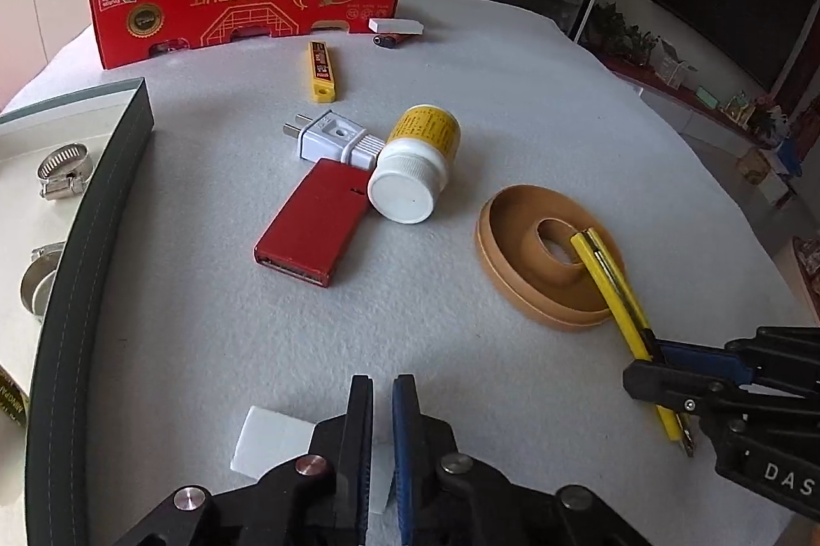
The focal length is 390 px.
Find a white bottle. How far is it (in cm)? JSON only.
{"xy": [408, 180], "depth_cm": 16.1}
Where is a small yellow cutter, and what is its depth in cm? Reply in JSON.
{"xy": [589, 247], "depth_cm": 16.0}
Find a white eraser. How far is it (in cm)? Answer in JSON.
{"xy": [380, 25], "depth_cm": 30.7}
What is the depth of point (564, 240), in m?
0.188
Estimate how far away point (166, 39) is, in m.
0.257
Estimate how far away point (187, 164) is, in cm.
18.7
